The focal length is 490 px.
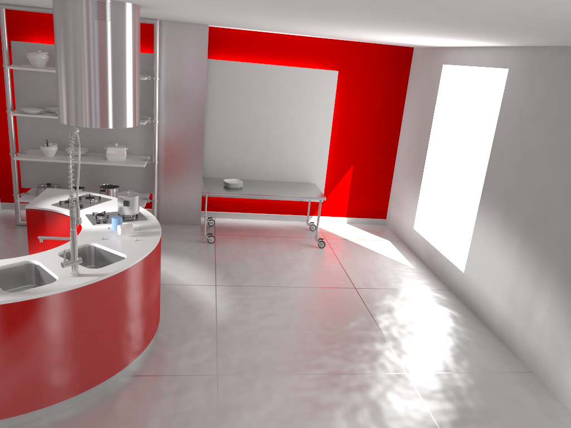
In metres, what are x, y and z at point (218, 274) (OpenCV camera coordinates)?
(-0.73, 0.66, 5.39)

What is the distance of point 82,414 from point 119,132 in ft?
13.1

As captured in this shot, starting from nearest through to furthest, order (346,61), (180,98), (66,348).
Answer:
(66,348), (180,98), (346,61)

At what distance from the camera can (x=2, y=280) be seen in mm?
3196

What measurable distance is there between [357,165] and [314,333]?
345 centimetres

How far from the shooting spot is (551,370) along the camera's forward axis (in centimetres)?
390

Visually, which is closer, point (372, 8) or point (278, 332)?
point (372, 8)

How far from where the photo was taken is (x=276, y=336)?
4.30 meters

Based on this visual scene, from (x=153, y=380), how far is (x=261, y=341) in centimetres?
98

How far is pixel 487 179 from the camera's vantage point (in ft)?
16.1

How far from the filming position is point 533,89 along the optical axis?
427 cm

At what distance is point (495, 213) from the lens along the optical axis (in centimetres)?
475

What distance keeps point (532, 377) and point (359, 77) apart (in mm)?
4384

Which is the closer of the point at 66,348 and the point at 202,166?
the point at 66,348

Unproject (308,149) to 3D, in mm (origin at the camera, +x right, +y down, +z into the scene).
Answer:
(309, -881, 6768)

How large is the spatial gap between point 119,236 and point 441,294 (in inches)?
136

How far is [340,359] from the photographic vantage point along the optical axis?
4.06m

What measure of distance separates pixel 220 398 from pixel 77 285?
1264 millimetres

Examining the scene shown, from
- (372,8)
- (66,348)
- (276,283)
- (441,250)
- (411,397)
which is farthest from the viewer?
(441,250)

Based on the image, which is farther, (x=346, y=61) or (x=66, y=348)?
(x=346, y=61)

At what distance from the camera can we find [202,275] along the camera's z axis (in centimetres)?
533

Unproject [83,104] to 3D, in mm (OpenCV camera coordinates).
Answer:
(-1557, -846, 3820)

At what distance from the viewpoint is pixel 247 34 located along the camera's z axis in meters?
6.48
